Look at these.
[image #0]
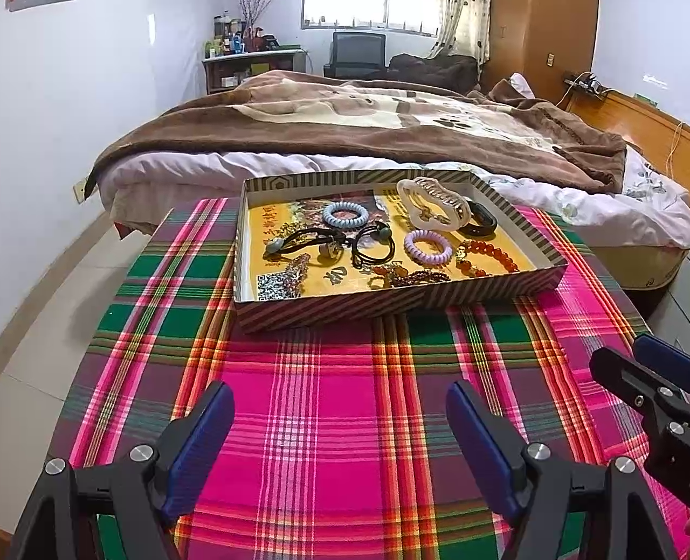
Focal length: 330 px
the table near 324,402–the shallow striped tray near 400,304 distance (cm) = 10
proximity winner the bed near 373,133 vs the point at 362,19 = bed near 373,133
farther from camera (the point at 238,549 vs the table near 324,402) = table near 324,402
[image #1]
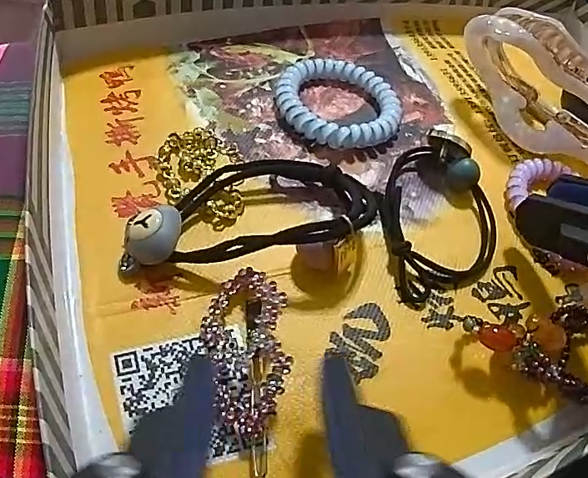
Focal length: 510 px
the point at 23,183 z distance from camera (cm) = 18
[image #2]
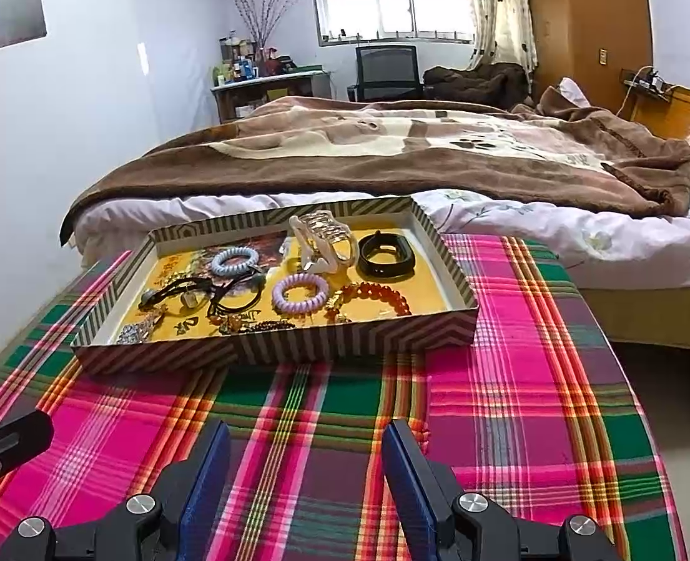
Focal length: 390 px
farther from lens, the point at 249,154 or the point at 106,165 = point at 106,165
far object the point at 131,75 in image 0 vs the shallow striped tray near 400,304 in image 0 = point at 131,75 in image 0
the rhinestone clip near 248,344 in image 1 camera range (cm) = 15
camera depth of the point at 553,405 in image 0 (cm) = 21
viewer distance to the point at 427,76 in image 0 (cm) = 204
